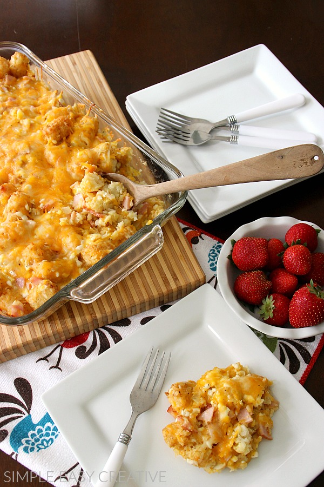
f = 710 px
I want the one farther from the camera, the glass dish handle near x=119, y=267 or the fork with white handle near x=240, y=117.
fork with white handle

